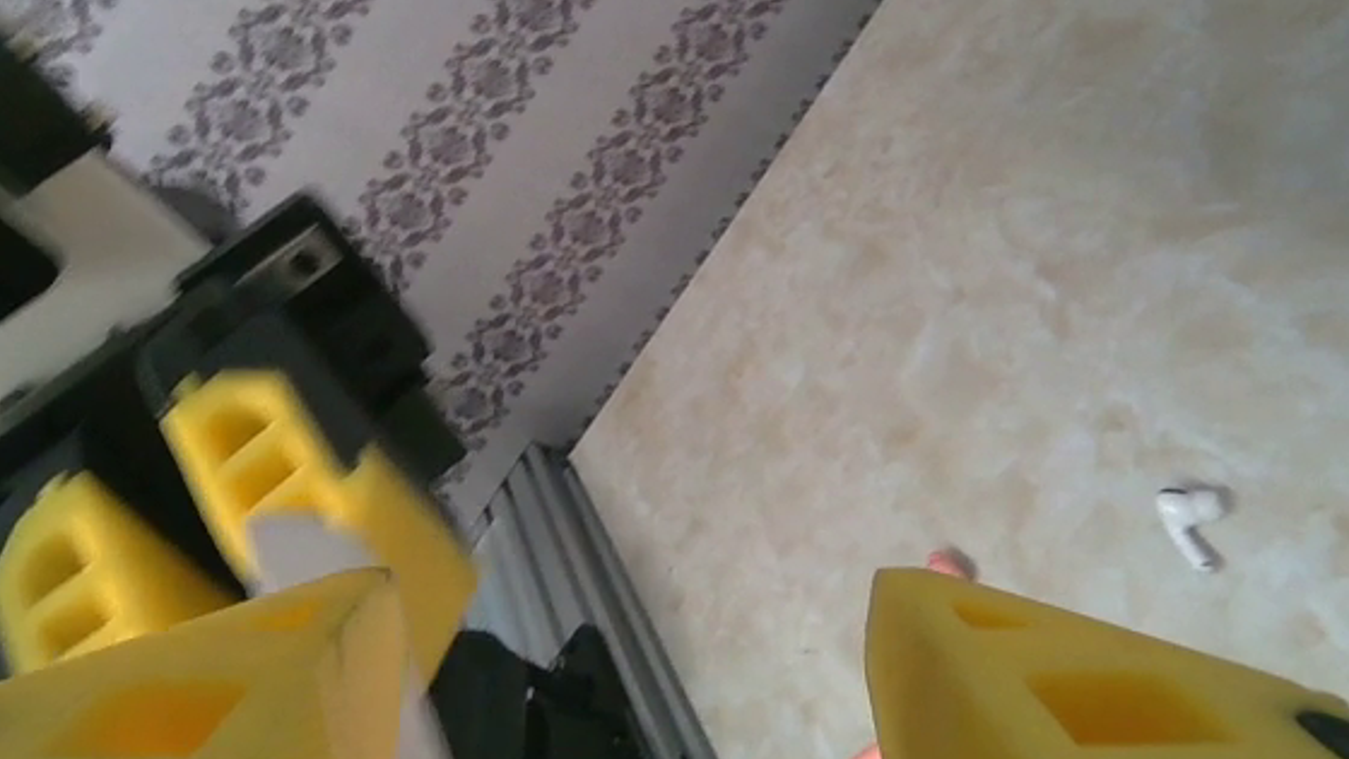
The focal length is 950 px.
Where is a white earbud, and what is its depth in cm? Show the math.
Location: (1186, 509)
Opposite edges: (1191, 487), (1191, 565)
Size in pixels = 565 - 487 = 78 px
Physical size ≈ 2.9 cm
Depth = focal length · physical size / size in pixels = 950 · 2.9 / 78 = 35.3 cm
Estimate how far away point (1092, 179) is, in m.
0.481
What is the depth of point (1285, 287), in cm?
37.9
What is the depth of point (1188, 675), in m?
0.068
